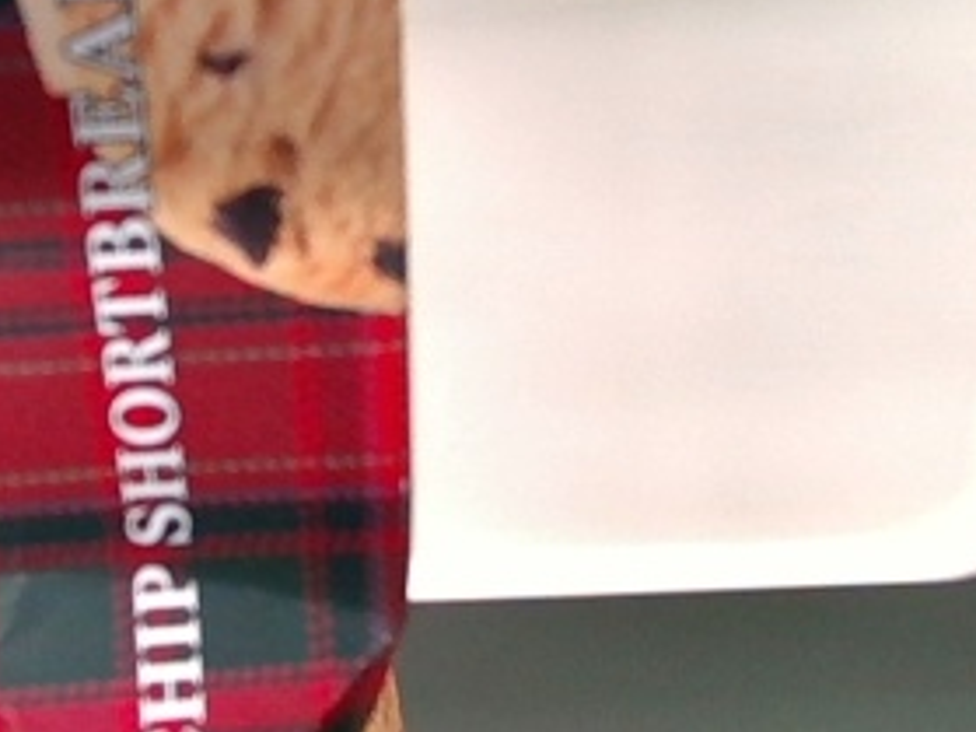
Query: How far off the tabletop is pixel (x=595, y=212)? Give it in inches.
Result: 0.0
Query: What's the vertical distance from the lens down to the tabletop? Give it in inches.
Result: 16.2
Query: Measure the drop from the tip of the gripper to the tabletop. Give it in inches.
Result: 11.2
